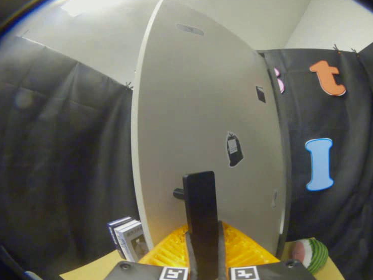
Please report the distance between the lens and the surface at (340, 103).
Approx. 54.5 cm
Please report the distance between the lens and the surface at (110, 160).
Approx. 75.4 cm
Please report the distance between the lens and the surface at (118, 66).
Approx. 140.8 cm
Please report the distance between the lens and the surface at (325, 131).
Approx. 59.3 cm
